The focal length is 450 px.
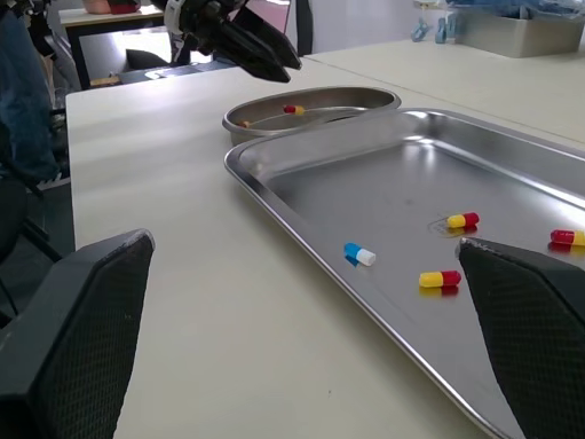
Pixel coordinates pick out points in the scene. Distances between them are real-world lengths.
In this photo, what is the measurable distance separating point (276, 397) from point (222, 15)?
0.324 m

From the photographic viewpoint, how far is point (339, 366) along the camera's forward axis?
18.3 cm

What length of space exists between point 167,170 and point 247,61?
12.6 cm

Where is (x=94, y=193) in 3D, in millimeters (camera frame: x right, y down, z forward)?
(-158, -21, 348)

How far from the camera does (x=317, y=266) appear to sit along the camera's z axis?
24.3 centimetres

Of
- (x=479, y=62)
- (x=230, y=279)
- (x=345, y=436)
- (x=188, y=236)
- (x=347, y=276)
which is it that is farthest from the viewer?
(x=479, y=62)

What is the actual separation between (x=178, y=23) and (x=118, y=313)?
365mm

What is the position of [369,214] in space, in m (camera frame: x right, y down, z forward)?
(0.049, -0.003, 0.289)

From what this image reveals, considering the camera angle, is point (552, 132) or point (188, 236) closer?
point (188, 236)

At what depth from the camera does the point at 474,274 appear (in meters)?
0.098

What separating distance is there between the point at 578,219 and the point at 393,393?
6.94 inches

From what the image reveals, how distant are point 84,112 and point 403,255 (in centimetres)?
46.8

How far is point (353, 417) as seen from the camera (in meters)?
0.162

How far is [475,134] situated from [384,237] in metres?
0.144

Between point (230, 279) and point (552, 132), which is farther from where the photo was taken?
point (552, 132)

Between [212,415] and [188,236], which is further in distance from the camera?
[188,236]

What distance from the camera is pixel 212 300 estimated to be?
0.223 m

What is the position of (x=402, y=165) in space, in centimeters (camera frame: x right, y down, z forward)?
(8.5, -4.2, 35.1)

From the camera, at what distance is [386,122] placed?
1.266 ft

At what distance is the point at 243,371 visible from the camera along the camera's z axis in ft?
0.602

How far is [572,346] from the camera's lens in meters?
0.067

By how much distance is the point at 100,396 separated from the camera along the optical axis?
70 millimetres

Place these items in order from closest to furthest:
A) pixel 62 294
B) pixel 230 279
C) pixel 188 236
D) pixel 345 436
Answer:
pixel 62 294, pixel 345 436, pixel 230 279, pixel 188 236
